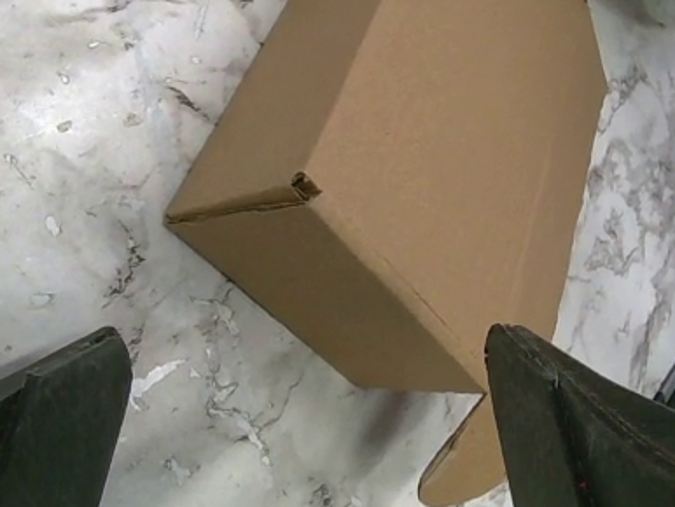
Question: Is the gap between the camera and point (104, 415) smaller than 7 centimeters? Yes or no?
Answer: No

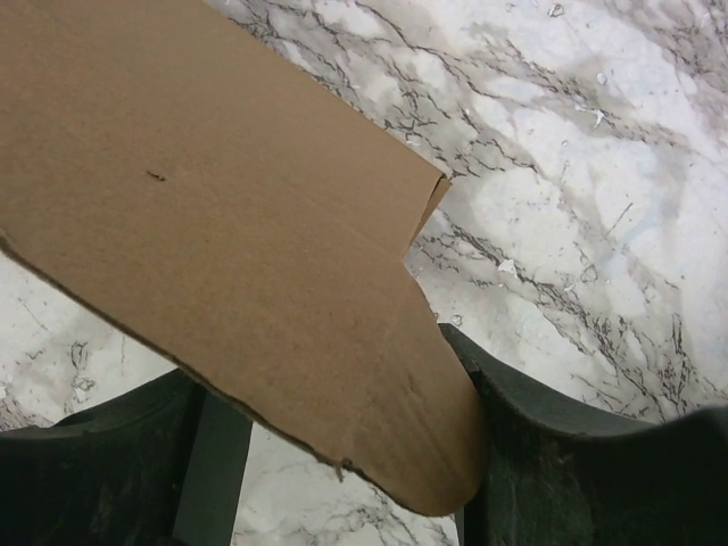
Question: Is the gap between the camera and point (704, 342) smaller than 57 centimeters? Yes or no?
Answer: Yes

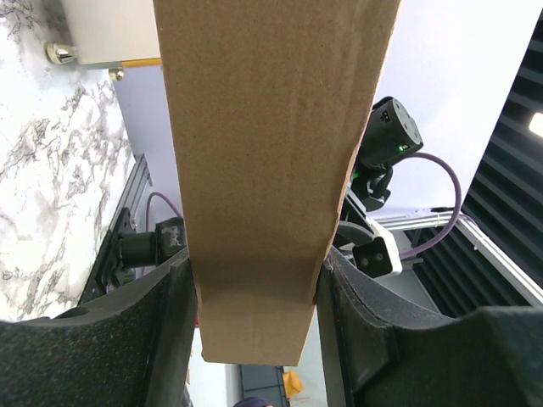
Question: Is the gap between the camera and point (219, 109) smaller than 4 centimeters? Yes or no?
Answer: No

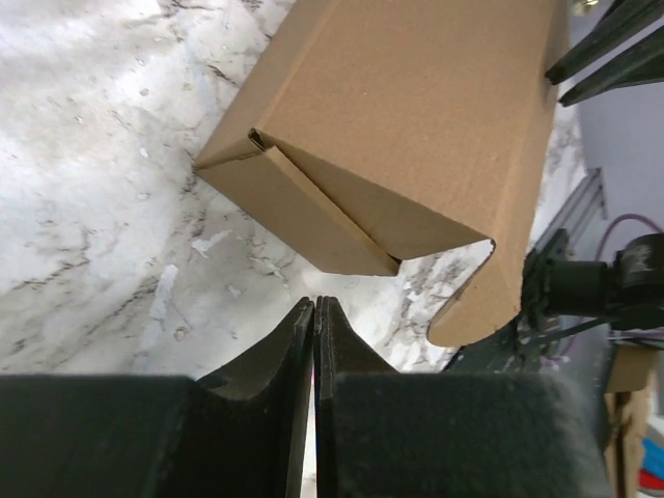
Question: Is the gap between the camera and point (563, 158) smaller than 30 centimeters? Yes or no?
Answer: No

